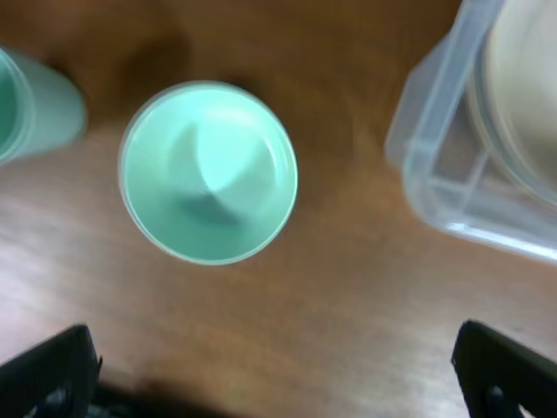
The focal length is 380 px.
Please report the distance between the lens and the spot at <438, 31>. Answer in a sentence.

Its depth is about 26.7 centimeters.

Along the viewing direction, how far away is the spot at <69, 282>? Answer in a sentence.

The camera is 32.0 centimeters from the spot at <69, 282>.

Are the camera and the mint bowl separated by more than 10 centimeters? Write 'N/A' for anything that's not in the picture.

Yes.

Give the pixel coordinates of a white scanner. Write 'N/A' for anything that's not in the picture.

N/A

